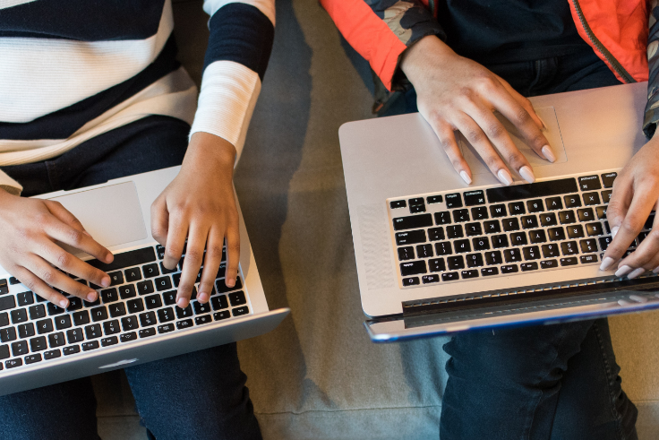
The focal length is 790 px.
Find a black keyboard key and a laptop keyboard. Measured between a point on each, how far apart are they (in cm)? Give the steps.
Black keyboard key: at (531, 190), depth ≈ 79.5 cm
Laptop keyboard: at (100, 319), depth ≈ 78.7 cm
Offset across the image ≈ 45.2 cm
Depth offset = 79.5 − 78.7 = 0.8 cm
Straight-line distance = √(offset across the image² + depth offset²) = √(45.2² + 0.8²) = 45.2 cm
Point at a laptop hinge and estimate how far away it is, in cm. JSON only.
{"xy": [546, 292], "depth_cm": 76.3}
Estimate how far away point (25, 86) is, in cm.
87.9
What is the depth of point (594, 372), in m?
0.891
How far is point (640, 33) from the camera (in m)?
0.878
